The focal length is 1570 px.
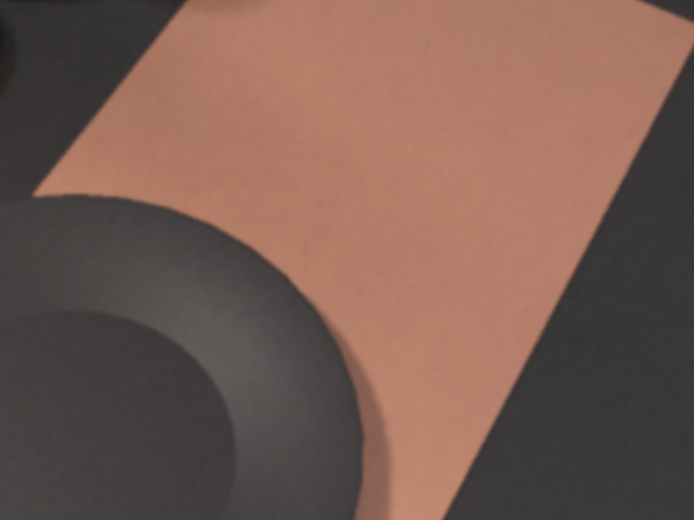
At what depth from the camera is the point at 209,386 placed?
65.8 cm

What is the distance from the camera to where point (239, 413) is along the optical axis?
652mm

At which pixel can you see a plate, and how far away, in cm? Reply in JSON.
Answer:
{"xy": [64, 457], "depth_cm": 63.2}

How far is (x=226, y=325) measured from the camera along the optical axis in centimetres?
66.9

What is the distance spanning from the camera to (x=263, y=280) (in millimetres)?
674

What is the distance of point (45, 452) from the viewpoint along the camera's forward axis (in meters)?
0.63

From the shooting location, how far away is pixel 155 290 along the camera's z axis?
67.6 cm
